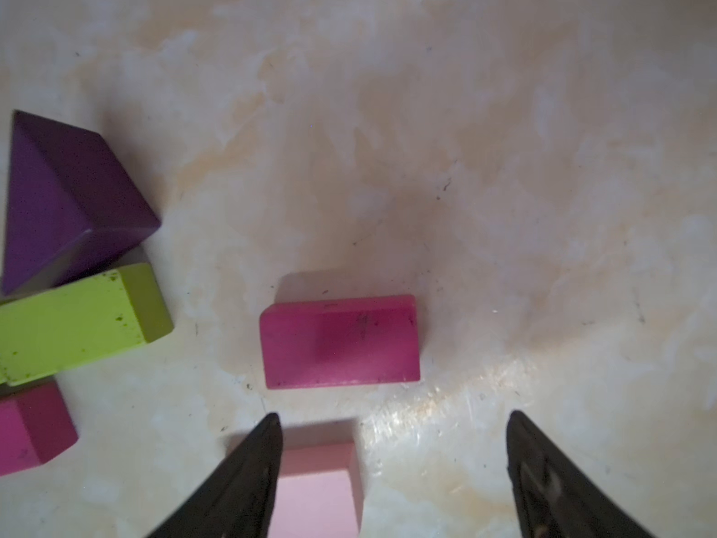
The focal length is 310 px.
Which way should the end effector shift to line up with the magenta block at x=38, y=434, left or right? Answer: left
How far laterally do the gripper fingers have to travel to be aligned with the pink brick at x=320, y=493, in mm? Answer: left by 29 millimetres
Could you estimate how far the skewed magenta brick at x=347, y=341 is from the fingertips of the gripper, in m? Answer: 0.035 metres
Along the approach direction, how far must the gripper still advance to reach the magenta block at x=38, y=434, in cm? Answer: 1.9 centimetres
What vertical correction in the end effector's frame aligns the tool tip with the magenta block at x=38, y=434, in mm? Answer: down by 27 millimetres
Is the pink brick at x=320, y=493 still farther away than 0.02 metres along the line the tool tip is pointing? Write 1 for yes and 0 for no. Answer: 0
